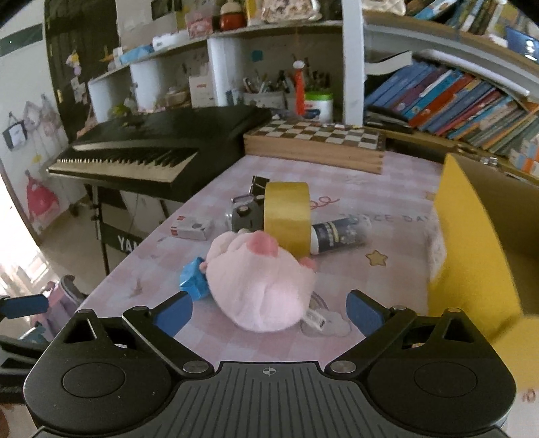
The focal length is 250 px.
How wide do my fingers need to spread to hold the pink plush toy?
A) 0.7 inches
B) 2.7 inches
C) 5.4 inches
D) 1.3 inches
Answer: B) 2.7 inches
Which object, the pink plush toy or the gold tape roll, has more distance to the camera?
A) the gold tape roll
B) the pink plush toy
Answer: A) the gold tape roll
